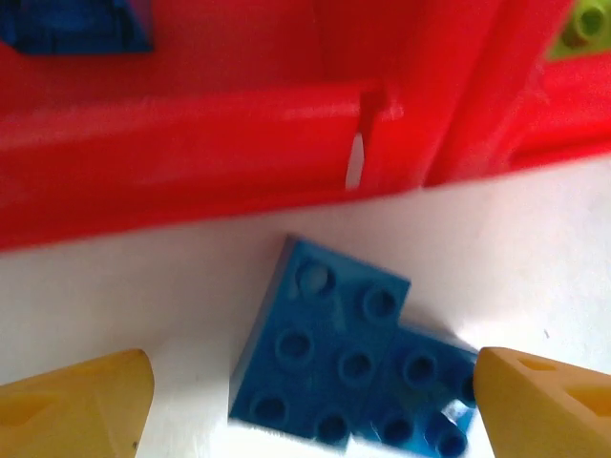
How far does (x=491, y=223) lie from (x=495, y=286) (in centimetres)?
2.1

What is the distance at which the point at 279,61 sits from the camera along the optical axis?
0.102m

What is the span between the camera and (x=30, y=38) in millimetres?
89

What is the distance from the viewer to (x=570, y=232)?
0.124m

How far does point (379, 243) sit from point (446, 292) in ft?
0.090

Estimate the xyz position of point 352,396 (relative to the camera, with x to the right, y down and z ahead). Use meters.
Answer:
(0.012, 0.042, 0.093)

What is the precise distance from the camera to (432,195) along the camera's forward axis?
11.5cm

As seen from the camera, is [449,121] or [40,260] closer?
[449,121]

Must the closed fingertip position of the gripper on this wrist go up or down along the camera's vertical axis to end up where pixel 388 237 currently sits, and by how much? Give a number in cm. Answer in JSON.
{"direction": "up", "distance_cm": 3.2}

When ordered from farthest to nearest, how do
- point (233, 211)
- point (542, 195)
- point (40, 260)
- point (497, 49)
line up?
point (542, 195) → point (40, 260) → point (233, 211) → point (497, 49)

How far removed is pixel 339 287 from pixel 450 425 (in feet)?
0.157

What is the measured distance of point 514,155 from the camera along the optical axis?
0.255 ft

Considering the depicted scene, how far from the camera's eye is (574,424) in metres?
0.060

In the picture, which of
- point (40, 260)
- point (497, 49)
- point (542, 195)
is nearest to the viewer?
point (497, 49)

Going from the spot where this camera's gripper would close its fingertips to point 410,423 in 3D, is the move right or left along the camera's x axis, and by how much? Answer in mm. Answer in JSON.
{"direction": "right", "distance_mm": 25}

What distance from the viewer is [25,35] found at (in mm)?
88

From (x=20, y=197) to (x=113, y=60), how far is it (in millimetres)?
50

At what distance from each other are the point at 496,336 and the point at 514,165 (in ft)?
0.220

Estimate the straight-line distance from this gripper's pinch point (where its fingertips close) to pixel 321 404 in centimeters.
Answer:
0.9

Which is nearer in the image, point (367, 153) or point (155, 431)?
point (367, 153)

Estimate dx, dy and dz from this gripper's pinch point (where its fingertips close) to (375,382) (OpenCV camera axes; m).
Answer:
(0.016, 0.004, 0.001)

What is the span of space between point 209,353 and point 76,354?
3.5 centimetres

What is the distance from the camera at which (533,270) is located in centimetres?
12.3

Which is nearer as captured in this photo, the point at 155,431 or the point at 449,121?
the point at 449,121

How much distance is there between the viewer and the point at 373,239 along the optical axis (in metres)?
0.113

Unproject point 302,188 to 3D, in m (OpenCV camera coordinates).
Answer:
(-0.001, -0.008, 0.074)

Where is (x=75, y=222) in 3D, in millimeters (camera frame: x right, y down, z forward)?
(-43, -1, 69)
